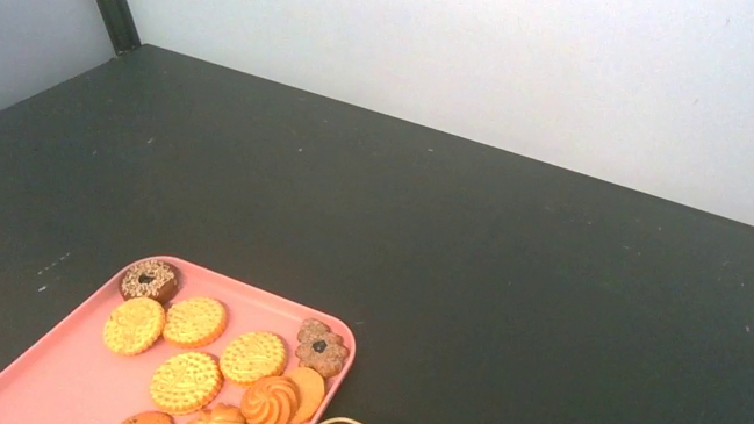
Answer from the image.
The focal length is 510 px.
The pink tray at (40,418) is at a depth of 34.3 centimetres.
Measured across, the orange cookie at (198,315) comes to 4.7 centimetres.
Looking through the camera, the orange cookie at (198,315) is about 40.1 centimetres away.
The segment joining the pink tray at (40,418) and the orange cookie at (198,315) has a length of 12.1 centimetres.
